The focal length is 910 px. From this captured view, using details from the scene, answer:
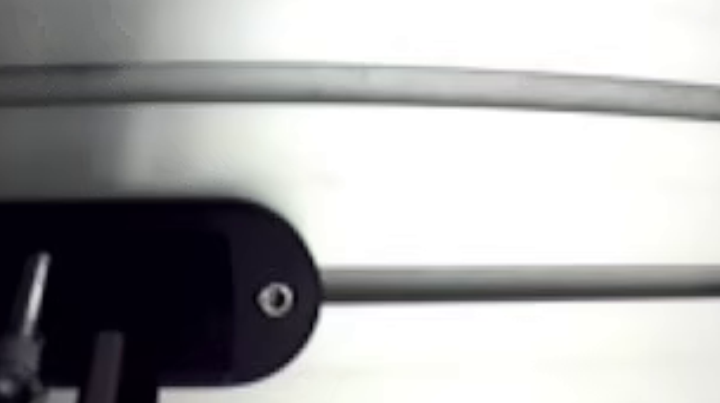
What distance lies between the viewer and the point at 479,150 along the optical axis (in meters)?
0.227

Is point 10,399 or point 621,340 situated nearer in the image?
point 10,399

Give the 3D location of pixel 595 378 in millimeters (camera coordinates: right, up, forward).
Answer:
(67, -48, 246)

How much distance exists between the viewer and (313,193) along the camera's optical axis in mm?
221

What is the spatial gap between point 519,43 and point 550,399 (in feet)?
0.315

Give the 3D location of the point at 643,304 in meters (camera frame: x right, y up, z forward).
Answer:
(0.080, -0.027, 0.244)

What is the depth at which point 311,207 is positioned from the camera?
22.1cm

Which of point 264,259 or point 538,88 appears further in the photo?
point 538,88

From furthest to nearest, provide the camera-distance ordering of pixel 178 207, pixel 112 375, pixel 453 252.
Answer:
pixel 453 252, pixel 178 207, pixel 112 375

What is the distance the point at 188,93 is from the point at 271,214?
0.117ft

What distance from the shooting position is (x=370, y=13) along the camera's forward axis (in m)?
0.214

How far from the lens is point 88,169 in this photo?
210mm

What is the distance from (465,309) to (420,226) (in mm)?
26

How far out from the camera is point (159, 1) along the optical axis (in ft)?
0.671

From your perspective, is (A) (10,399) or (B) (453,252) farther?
(B) (453,252)

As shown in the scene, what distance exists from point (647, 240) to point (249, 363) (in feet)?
0.370

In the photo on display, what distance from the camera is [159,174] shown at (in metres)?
0.213

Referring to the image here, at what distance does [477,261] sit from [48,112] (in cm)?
11.3

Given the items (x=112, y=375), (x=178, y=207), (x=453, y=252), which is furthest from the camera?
(x=453, y=252)

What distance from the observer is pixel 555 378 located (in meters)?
0.244

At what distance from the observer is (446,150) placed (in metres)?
0.225

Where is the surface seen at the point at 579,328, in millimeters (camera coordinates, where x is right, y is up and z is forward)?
(61, -33, 242)

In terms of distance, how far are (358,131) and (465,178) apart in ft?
0.098
